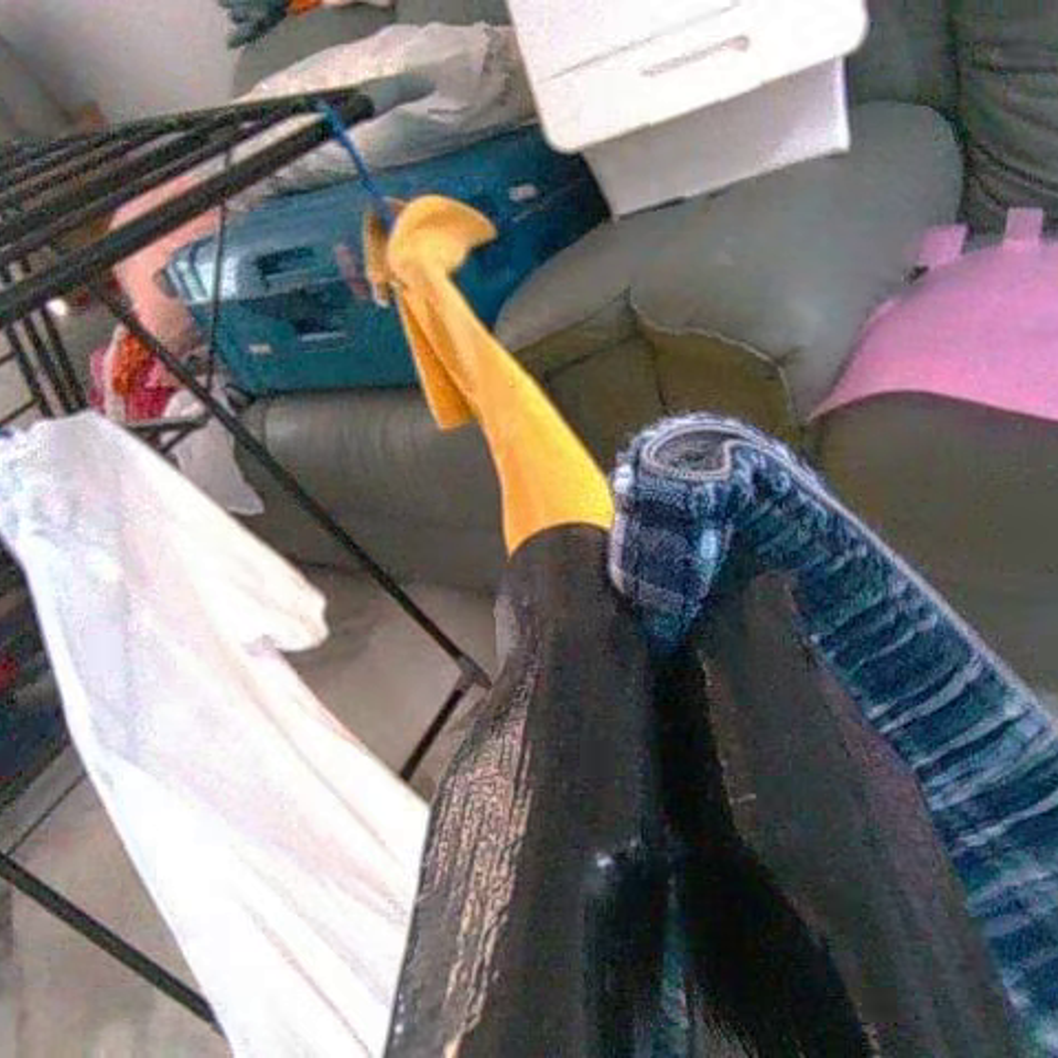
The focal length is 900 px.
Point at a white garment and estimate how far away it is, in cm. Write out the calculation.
Position in the image: (175, 717)
Edge pixels: (97, 791), (304, 688)
Size in the image = sqrt((304 - 97)^2 + (791 - 688)^2) = 231 px
Physical size: about 14.7 cm
Distance = focal length * physical size / size in the image = 900 * 14.7 / 231 = 57.3 cm
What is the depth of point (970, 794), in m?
0.106
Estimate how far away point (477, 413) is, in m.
0.738
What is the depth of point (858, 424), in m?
0.825
